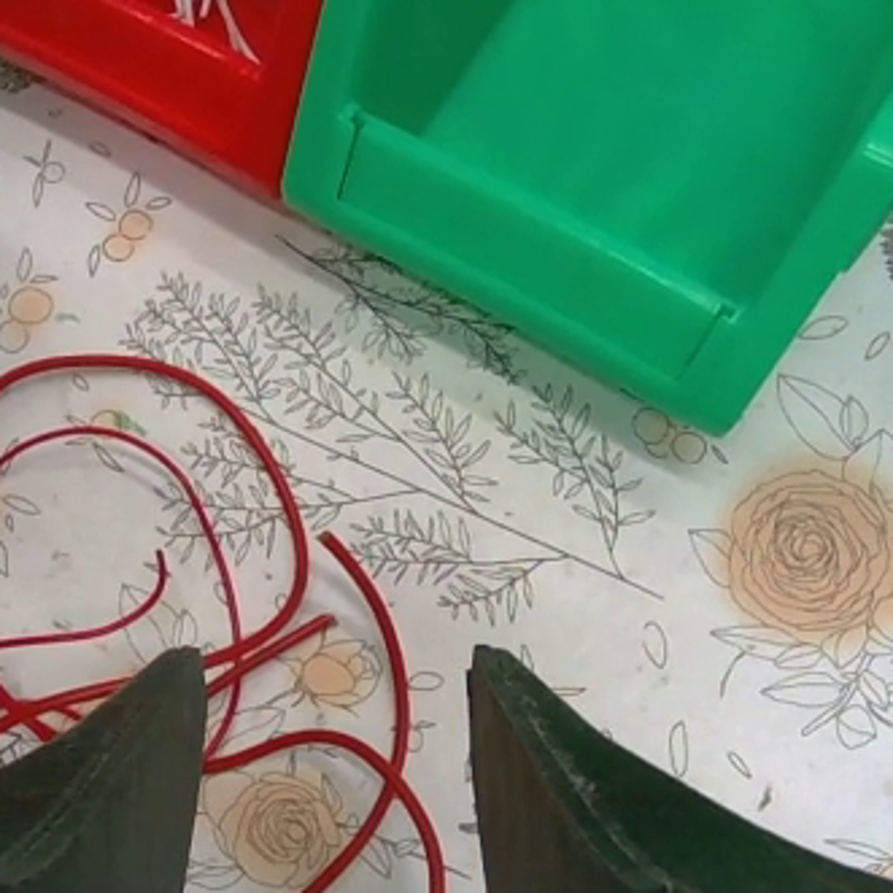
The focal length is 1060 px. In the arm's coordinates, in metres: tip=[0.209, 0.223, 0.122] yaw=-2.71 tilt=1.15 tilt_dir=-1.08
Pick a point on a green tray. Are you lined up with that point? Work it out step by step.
Green tray: pixel (627, 111)
Spot straight below the gripper: (402, 741)
Offset right in the image ≈ 0.063 m
Offset up in the image ≈ 0.164 m
Image right, in the arm's axes = (cos(yaw), sin(yaw)) = (cos(-2.71), sin(-2.71)) = (-0.908, -0.418)
Image up, in the arm's axes = (-sin(yaw), cos(yaw)) = (0.418, -0.908)
Move = offset right × image right + offset up × image up = 0.063 × (-0.908, -0.418) + 0.164 × (0.418, -0.908) = (0.011, -0.175) m
New position = tip + move = (0.209, 0.223) + (0.011, -0.175) = (0.220, 0.048) m
Distance to move = √(0.011² + (-0.175)²) = 0.175 m
Lined up (within 0.02 m)? 0.175 ≥ 0.02, so no
